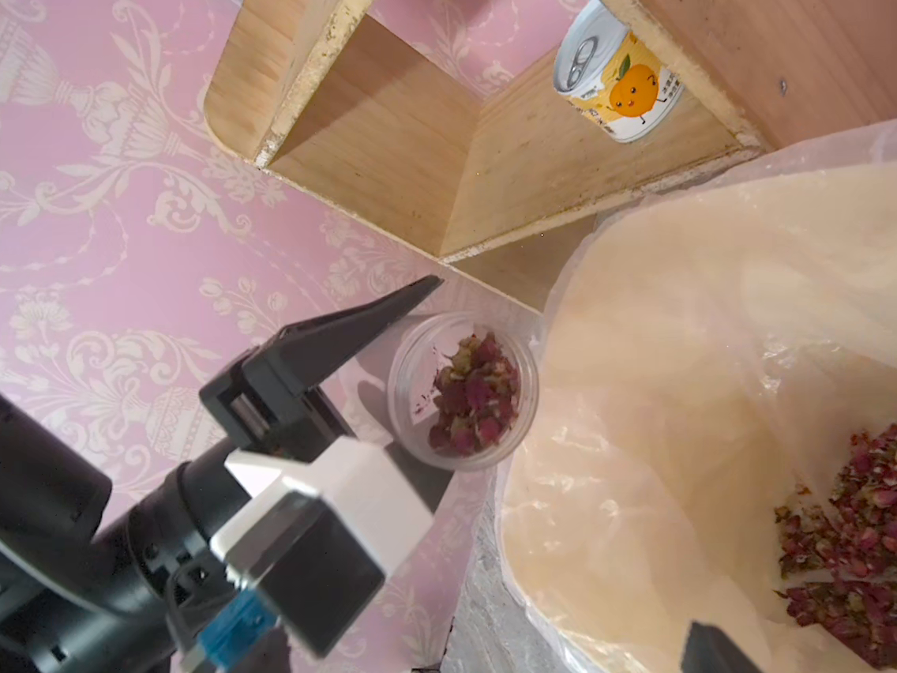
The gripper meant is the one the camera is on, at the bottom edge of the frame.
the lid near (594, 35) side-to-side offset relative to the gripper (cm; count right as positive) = +7
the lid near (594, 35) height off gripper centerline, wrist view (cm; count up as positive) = +11
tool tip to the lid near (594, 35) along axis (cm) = 35
